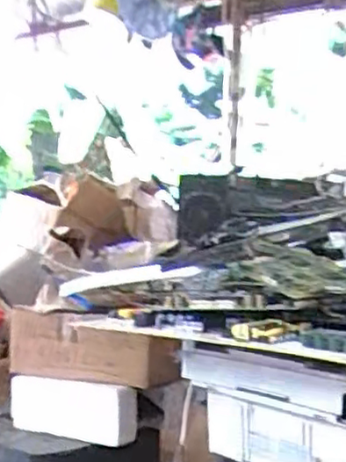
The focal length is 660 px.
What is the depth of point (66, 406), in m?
1.16
